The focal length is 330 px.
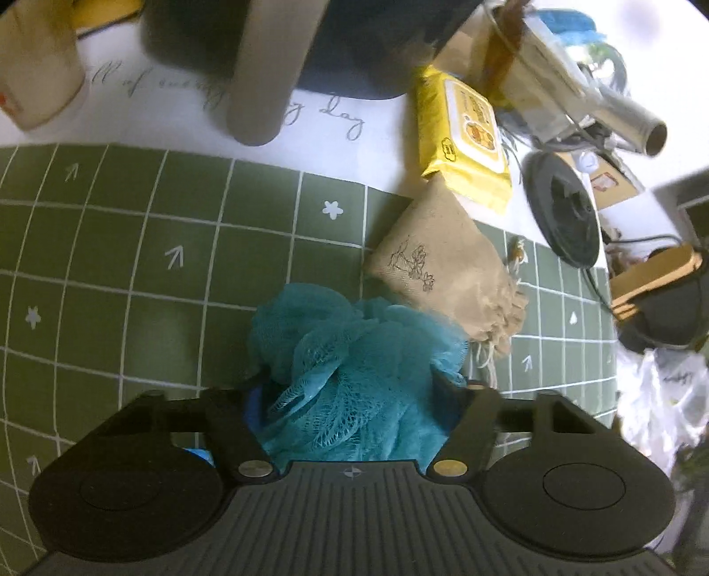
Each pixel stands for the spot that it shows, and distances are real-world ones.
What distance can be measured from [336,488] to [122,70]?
0.309m

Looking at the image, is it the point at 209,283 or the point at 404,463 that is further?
the point at 209,283

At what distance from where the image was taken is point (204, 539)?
0.040 m

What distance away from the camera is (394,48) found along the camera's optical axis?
0.601 feet

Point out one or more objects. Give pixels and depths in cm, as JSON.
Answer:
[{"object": "yellow pack", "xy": [465, 138], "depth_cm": 23.3}, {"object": "teal puff", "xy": [355, 368], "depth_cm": 12.7}, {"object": "green cloth", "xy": [133, 266], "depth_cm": 16.4}, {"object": "tan bag", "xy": [448, 275], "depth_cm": 21.5}]

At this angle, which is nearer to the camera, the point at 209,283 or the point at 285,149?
the point at 209,283

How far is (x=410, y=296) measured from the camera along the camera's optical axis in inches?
8.50

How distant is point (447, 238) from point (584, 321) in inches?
9.62

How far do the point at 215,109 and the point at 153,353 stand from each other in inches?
6.80

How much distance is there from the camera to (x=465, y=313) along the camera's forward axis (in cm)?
22.5

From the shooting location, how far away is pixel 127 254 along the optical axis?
0.538 ft

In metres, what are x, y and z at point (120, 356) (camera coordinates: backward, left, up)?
(-0.153, 0.133, -0.035)

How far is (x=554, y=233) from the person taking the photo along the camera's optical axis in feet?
0.991

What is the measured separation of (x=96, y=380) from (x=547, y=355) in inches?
14.57

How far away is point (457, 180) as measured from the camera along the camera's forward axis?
0.782 feet

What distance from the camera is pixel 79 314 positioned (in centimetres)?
14.6

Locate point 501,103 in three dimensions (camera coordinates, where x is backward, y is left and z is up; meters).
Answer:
(-0.285, -0.161, 0.208)

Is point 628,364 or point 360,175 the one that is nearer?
point 360,175
